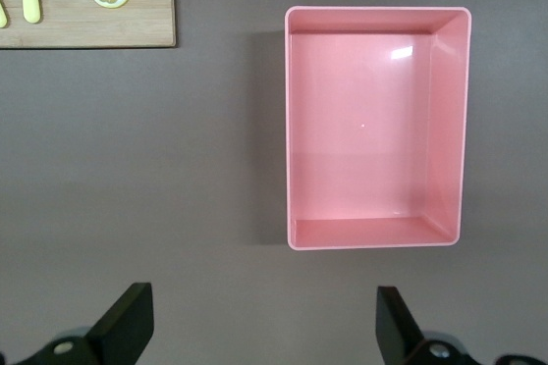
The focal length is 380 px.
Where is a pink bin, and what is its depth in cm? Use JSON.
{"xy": [376, 75], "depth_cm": 59.0}
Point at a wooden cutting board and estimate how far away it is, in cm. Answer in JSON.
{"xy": [76, 21], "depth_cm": 55.1}
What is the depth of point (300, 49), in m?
0.579
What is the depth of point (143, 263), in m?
0.618
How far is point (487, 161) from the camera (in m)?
0.617
